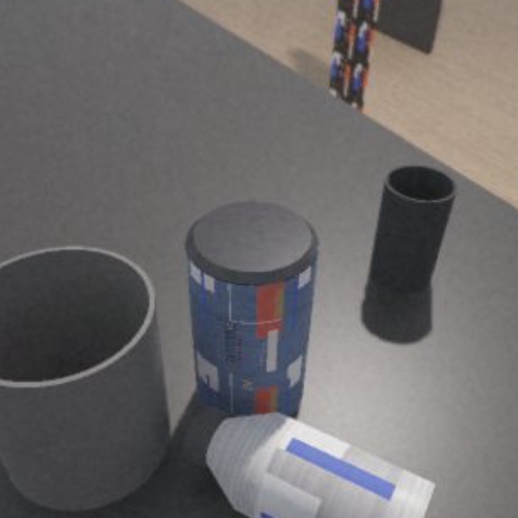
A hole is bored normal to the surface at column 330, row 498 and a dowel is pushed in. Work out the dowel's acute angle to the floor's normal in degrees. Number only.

32

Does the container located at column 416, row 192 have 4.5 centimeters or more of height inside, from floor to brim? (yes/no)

Yes.

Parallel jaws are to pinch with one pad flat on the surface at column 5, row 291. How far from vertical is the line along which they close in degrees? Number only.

90

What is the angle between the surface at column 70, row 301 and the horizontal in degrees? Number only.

90

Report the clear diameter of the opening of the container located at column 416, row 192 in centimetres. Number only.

4.5

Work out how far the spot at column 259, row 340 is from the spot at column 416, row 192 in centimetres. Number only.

21.0

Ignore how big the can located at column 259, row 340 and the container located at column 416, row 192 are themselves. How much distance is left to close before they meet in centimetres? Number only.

10.7

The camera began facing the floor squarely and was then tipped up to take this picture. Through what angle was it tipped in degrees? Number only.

51

